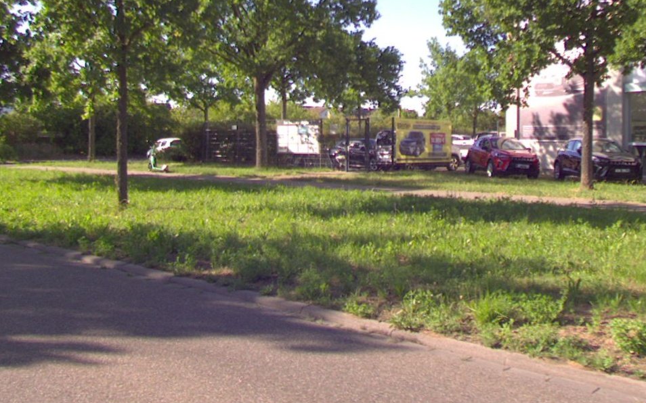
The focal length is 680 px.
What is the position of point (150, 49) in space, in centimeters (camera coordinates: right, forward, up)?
(-392, 1509, 337)

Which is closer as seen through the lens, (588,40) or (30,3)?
(30,3)

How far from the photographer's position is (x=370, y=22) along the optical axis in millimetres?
25155

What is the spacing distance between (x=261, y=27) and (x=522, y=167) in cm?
1059

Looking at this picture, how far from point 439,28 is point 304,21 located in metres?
10.6

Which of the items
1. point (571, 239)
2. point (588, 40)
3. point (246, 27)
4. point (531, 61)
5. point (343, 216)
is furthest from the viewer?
point (246, 27)

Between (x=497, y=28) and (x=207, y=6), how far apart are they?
957 cm

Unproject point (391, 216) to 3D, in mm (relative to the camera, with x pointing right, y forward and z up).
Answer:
(1266, 12550, -250)

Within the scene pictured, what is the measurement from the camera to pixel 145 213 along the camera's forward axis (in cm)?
1408

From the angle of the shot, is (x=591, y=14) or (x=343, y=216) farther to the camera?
(x=591, y=14)

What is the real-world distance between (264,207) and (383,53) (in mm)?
10637

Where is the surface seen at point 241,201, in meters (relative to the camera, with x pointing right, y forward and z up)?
(-1.95, 16.26, 0.00)

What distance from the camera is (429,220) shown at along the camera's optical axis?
39.1 feet

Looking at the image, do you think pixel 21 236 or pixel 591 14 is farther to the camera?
pixel 591 14

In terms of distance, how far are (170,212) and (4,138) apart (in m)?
40.0

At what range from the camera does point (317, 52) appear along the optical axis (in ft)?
83.7

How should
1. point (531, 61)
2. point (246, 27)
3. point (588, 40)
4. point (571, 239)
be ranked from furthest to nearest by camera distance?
point (246, 27) > point (588, 40) > point (531, 61) > point (571, 239)

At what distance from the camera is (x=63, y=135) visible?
50.9 metres

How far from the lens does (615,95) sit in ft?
84.8

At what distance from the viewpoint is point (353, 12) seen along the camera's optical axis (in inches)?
887

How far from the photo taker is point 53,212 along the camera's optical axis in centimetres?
1415

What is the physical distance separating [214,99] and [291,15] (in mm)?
28469

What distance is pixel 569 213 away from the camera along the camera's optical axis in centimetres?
1260
